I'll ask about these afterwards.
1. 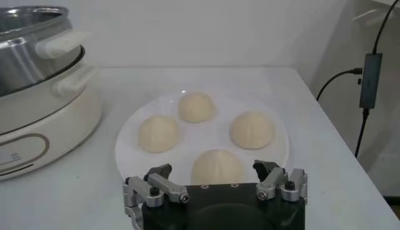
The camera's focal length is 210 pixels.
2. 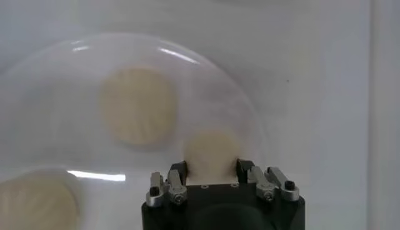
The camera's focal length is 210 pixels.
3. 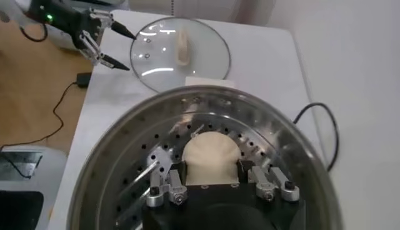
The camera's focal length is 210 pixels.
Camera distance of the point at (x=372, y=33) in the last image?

0.410 metres, roughly.

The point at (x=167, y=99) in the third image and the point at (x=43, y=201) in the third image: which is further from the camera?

The point at (x=43, y=201) in the third image sits farther back.

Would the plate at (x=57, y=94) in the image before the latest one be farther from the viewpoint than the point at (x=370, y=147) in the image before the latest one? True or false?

false

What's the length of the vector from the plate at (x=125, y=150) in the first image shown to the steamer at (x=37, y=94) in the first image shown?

Just about 0.161 metres.

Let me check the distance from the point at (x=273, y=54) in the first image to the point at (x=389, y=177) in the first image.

Looks like 0.673 metres.

